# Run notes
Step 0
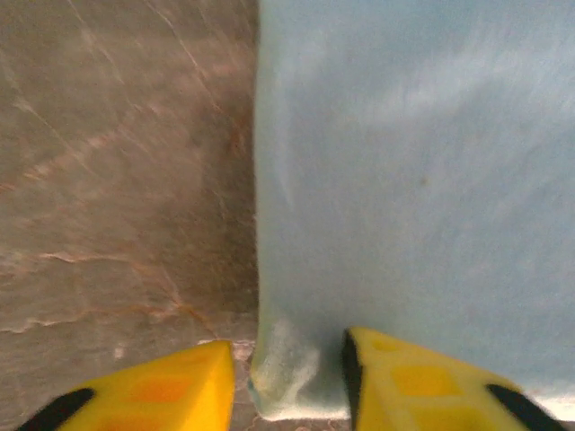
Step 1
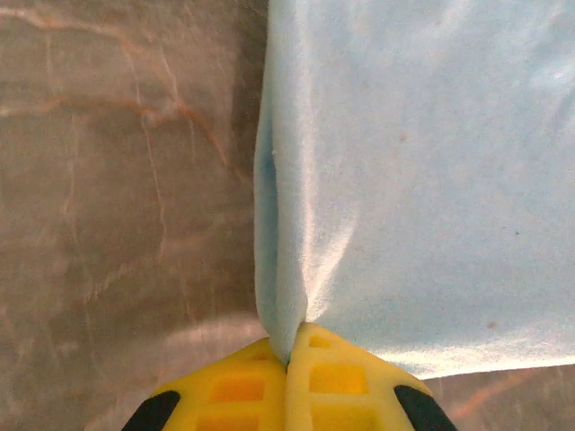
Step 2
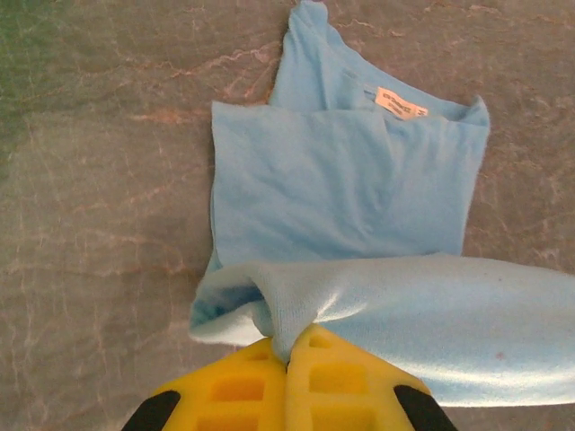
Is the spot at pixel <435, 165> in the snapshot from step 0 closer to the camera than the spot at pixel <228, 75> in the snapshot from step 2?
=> yes
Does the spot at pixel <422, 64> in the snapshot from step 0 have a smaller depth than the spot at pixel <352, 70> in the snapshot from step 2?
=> yes
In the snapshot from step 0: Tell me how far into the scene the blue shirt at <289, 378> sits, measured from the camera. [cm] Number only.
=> 10.9
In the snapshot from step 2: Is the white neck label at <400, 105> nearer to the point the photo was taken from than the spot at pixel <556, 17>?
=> yes
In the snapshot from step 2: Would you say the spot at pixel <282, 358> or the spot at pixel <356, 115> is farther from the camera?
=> spot at pixel <356, 115>
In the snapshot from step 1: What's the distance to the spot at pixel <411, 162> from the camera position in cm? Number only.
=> 11.5
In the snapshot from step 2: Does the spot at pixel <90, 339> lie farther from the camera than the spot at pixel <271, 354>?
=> yes
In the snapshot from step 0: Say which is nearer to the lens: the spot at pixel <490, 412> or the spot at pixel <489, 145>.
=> spot at pixel <490, 412>
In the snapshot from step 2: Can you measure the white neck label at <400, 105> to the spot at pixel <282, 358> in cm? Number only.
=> 26.7
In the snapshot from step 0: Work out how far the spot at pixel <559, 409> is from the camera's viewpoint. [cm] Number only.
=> 12.1
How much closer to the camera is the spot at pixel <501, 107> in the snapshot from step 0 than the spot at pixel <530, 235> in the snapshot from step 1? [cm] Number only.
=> 2.8
